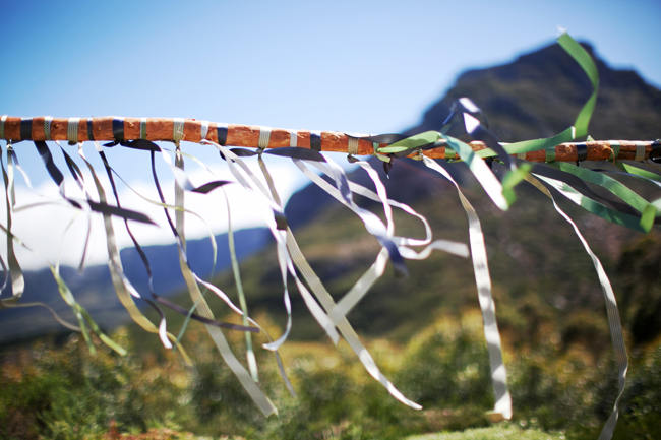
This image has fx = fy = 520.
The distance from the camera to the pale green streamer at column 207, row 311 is 747 millimetres.
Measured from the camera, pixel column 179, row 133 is 786 millimetres away.
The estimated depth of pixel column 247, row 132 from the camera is 801 millimetres.
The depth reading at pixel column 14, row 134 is 775 millimetres.
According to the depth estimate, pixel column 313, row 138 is 816 millimetres from the camera.
